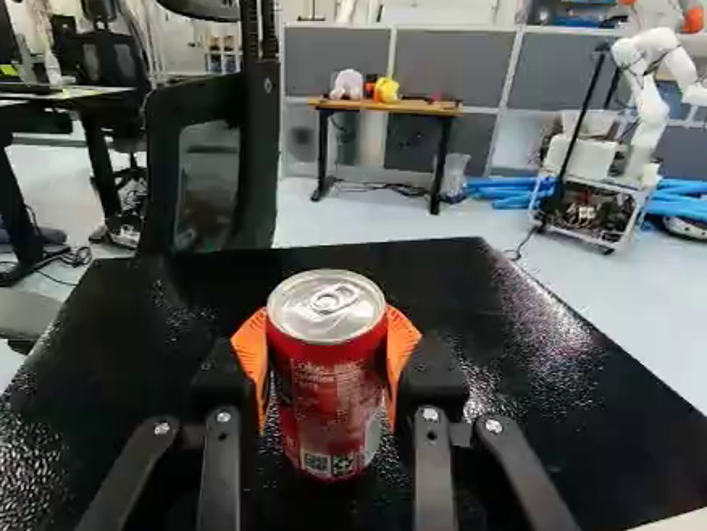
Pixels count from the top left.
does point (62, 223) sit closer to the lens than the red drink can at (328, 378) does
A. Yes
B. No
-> B
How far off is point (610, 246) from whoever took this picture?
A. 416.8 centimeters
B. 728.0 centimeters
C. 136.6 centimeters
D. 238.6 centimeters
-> D
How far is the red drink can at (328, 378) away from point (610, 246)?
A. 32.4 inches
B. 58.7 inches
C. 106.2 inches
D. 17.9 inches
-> C
